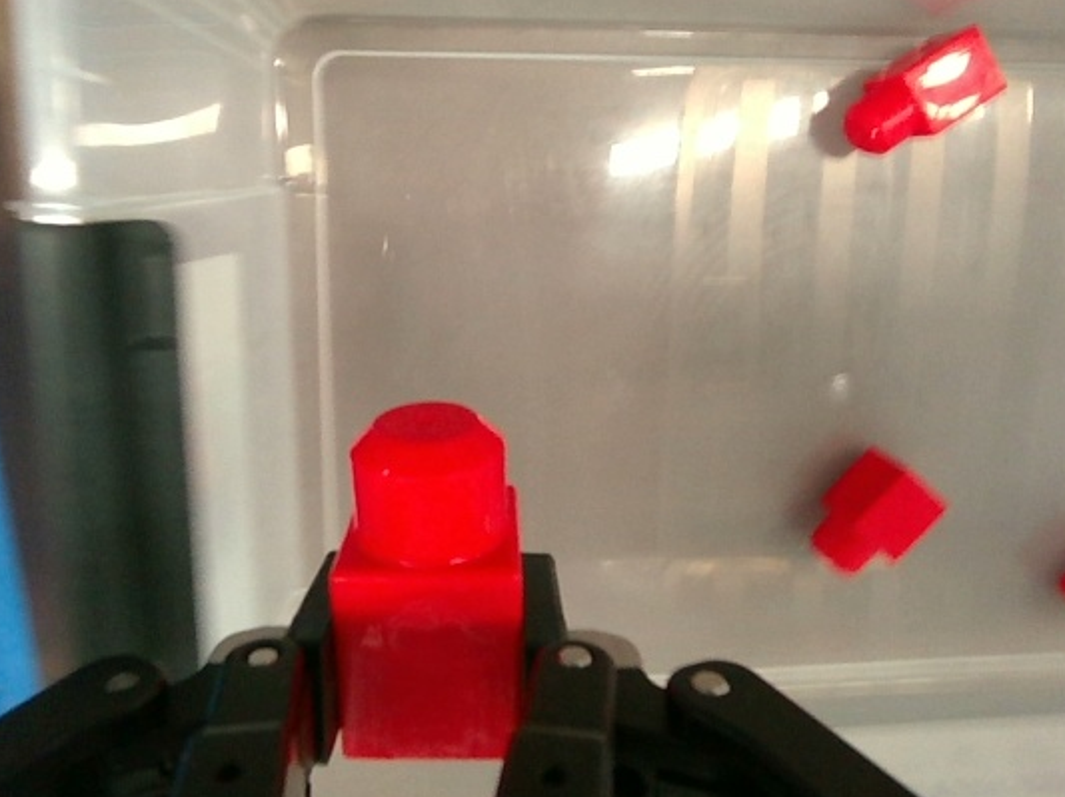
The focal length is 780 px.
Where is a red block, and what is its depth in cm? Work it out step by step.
Position in the image: (428, 596)
Opposite edges: (426, 402), (426, 758)
Span in the image = 758 - 402 = 356 px
Actual span ≈ 6.1 cm
Distance = focal length * actual span / span in the image = 780 * 6.1 / 356 = 13.4 cm
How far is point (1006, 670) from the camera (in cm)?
41.5
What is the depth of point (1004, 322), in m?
0.375
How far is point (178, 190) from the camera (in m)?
0.236
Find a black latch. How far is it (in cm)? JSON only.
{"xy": [92, 426], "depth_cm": 17.8}
